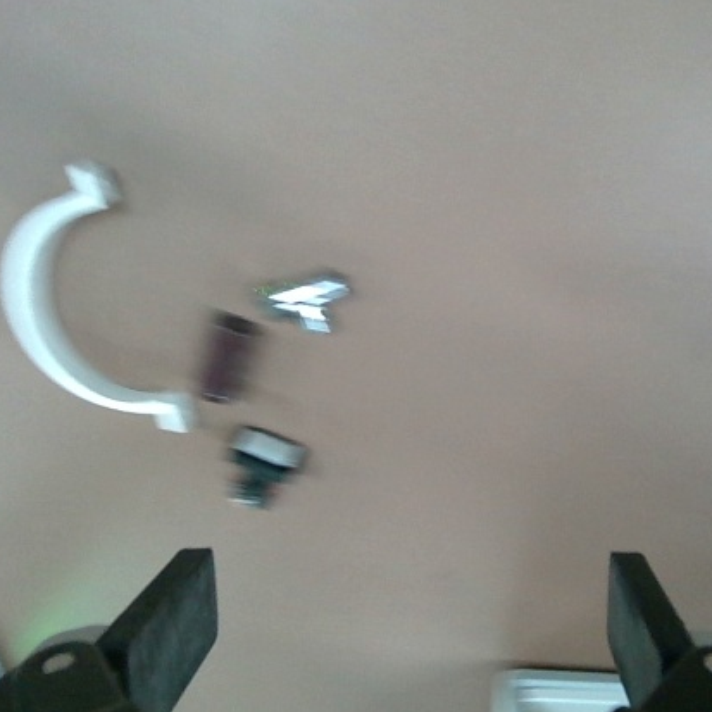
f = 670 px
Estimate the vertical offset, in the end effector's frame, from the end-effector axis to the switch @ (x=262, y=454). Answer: 2.2 inches down
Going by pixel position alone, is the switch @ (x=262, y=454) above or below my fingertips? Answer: above
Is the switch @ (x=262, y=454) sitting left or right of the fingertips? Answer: left
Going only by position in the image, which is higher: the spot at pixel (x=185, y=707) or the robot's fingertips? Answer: the robot's fingertips
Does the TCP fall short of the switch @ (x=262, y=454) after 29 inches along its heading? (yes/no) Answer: no
